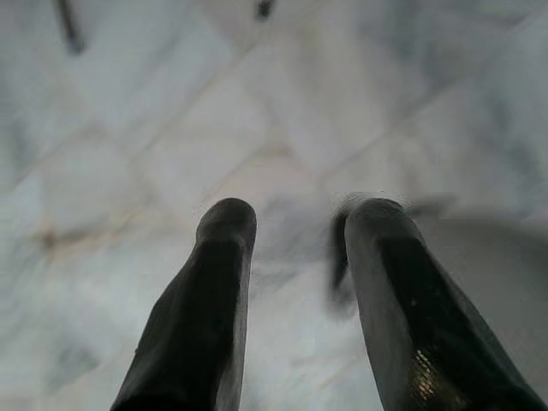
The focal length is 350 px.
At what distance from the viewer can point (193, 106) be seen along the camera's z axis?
0.592 m

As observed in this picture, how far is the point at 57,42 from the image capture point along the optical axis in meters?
0.592

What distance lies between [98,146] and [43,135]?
0.097 meters

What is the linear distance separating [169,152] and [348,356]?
472mm

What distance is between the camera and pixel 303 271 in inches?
23.78

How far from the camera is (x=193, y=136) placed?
1.951 ft

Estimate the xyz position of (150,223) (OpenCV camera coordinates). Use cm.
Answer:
(-21.9, 3.2, 60.3)

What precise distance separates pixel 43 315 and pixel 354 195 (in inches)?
22.90

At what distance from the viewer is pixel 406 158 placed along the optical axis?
0.593m

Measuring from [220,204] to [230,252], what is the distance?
0.029 m

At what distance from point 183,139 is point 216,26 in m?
0.199

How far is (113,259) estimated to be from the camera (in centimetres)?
60.5

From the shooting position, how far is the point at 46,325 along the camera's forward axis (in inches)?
24.03

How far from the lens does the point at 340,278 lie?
0.603 meters

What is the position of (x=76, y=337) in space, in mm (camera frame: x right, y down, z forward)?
(-353, 235, 612)

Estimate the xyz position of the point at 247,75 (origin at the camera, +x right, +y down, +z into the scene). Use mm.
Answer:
(-51, -217, 588)

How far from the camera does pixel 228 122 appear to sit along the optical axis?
592 millimetres

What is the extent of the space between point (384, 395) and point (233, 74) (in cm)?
58.4
